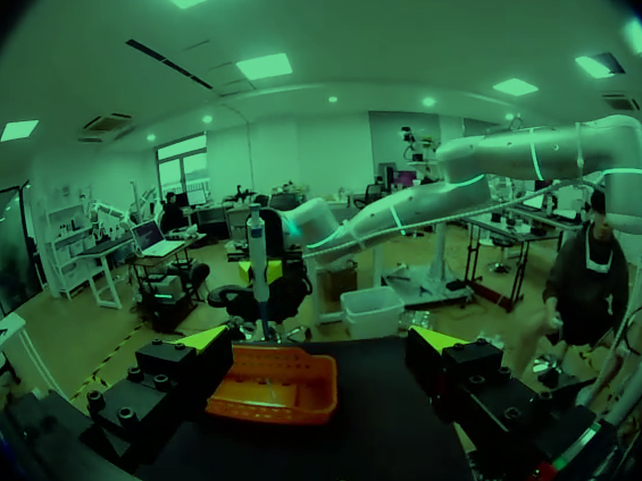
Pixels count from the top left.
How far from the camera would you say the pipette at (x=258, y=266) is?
34 centimeters.
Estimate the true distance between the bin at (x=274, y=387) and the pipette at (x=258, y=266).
31 centimeters.
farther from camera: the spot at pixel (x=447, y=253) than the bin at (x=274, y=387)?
Yes.
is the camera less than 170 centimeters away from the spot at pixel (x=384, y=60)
No.
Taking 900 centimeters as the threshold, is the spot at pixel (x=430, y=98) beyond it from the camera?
No.
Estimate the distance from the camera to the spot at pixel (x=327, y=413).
33 centimeters.
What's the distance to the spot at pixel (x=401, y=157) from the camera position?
493 centimeters.
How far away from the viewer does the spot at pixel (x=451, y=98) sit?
336 centimeters.
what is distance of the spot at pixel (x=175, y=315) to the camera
205 centimeters.
